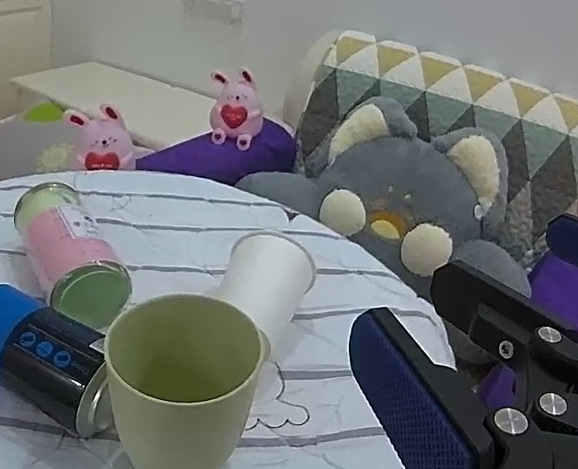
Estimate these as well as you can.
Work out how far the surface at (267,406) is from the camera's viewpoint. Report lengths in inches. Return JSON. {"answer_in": 13.4}
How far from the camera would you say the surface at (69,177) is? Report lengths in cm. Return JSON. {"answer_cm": 56.1}
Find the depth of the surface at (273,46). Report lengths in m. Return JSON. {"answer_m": 1.408}
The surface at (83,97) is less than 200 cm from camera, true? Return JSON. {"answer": true}
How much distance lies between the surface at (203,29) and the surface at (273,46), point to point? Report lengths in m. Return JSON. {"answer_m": 0.277}
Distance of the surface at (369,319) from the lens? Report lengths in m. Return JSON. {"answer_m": 0.113}
